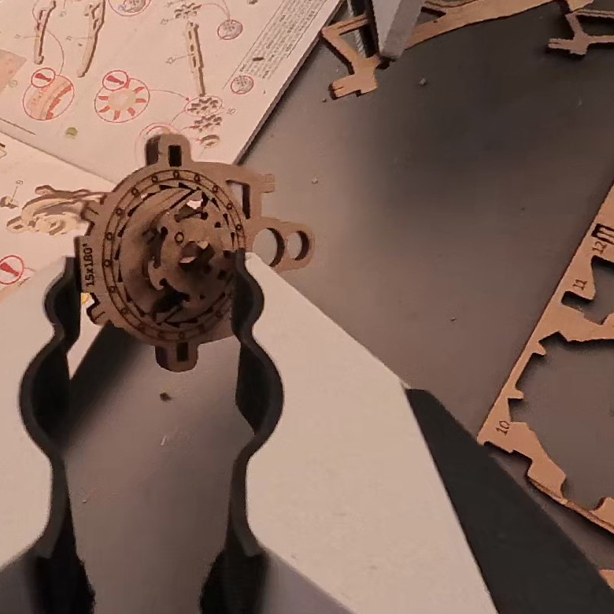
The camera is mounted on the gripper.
Question: How far away does the point at (460,599) sit from the point where this was shot? Roughly is fine.
Answer: 0.07 m from the camera.

Question: Work out which of the point at (177,279) and the point at (56,77) is closer to the camera.
Answer: Should be the point at (177,279).

Question: depth of the point at (17,31)
Roughly is fine.
Answer: 0.25 m.

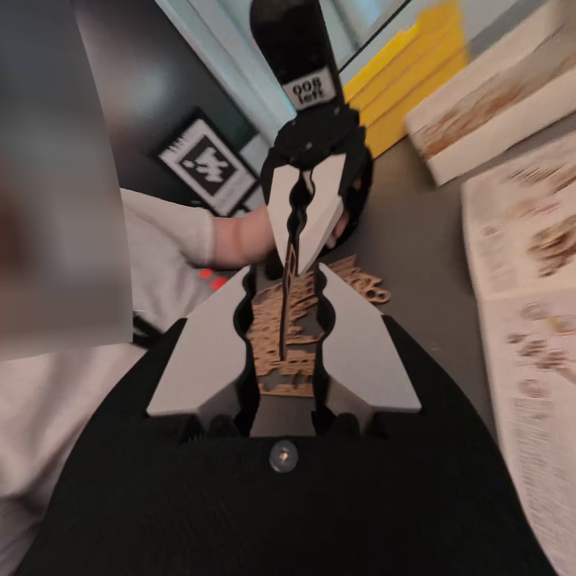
Question: How far away does the point at (468,111) sit from the point where this was shot? Roughly is fine.
Answer: 0.31 m from the camera.

Question: Work out which of the point at (552,2) and the point at (210,50) is closer to the camera.
Answer: Should be the point at (552,2).

Question: depth of the point at (326,106)
Roughly is fine.
Answer: 0.22 m.

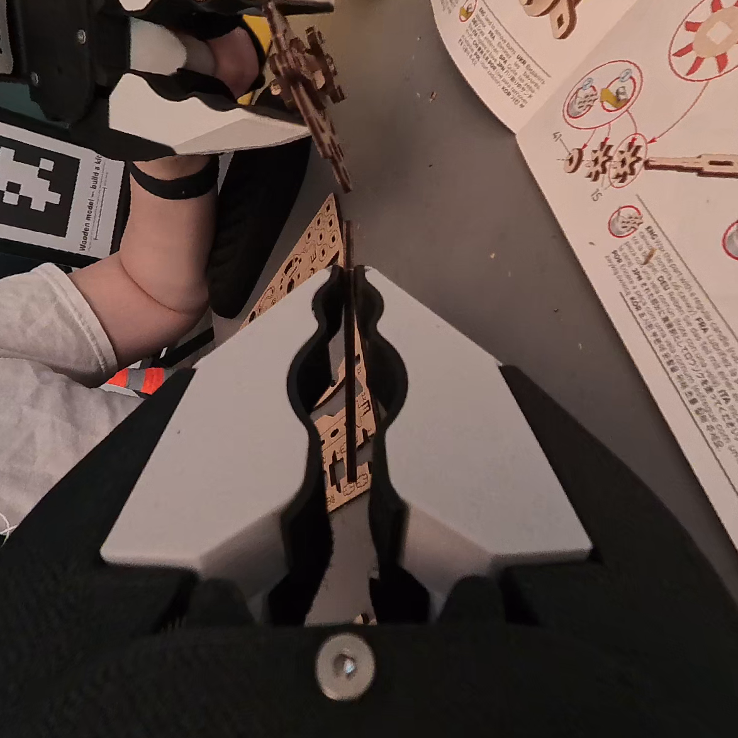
Question: How far away does the point at (715,398) sit from the point where this was shot? Roughly is fine.
Answer: 0.11 m from the camera.

Question: Work out which of the point at (567,131) and the point at (695,395) is closer to the camera.
Answer: Should be the point at (695,395).

Question: depth of the point at (370,706)
Roughly is fine.
Answer: 0.05 m.

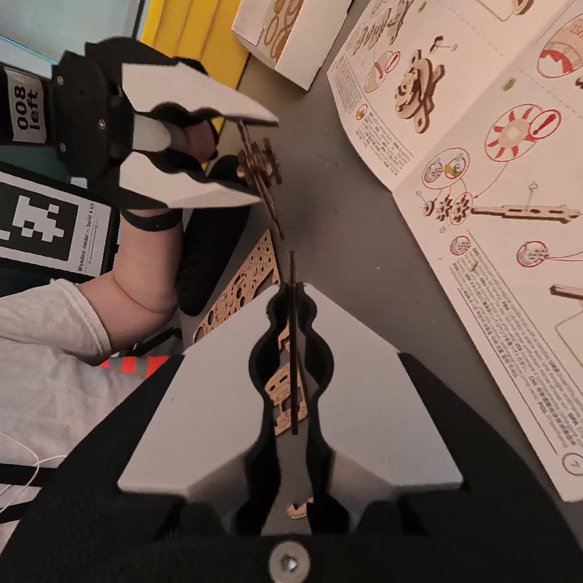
Question: How far away does the point at (561,256) sit from the point where this was shot? Roughly is fine.
Answer: 0.12 m from the camera.

Question: Work out which of the point at (205,55) and the point at (384,432) is closer to the camera.
Answer: Should be the point at (384,432).

Question: depth of the point at (449,305)
Roughly is fine.
Answer: 0.16 m.

